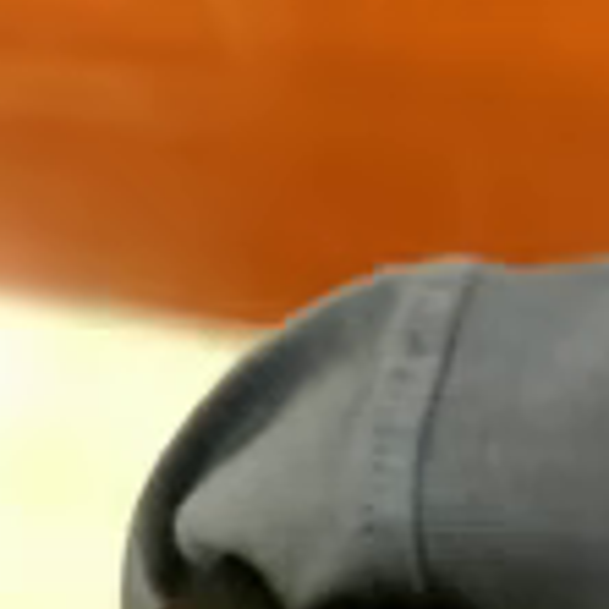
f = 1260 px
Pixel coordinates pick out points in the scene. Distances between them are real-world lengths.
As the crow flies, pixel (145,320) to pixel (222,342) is 4.1 cm.
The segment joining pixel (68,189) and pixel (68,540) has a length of 16.9 cm.
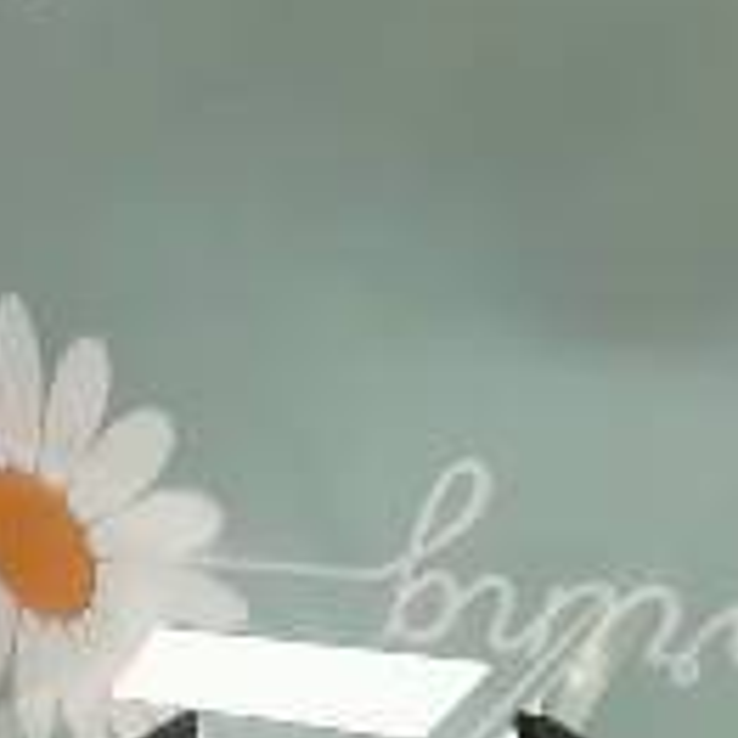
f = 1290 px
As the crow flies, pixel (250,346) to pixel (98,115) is 5.1 cm.
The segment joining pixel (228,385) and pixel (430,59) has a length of 7.8 cm.
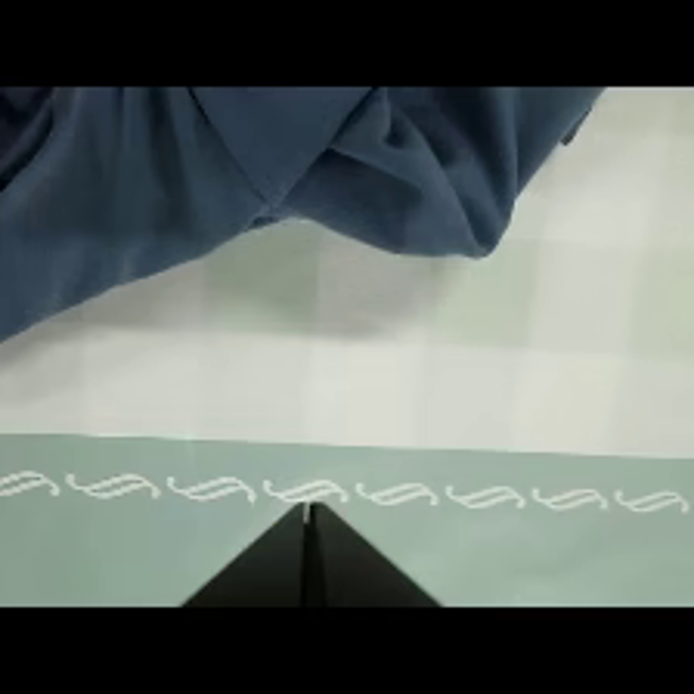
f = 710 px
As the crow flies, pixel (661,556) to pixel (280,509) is 16.7 cm.
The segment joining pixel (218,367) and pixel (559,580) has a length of 17.2 cm.
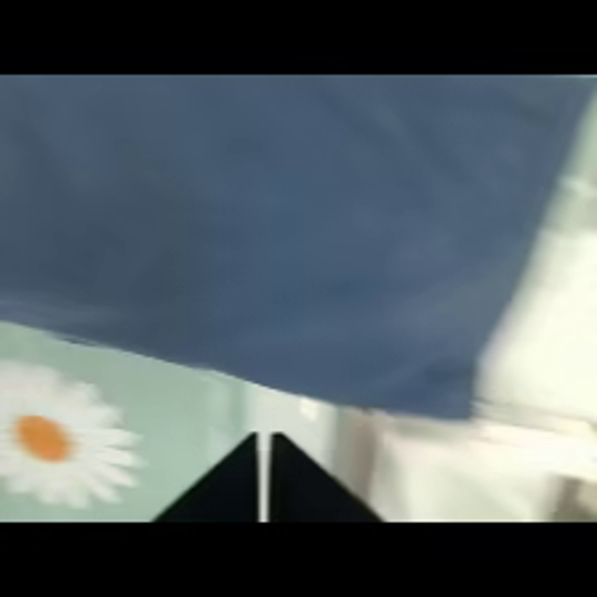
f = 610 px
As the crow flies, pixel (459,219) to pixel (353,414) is 13.6 cm.
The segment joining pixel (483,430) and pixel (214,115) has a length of 24.2 cm.
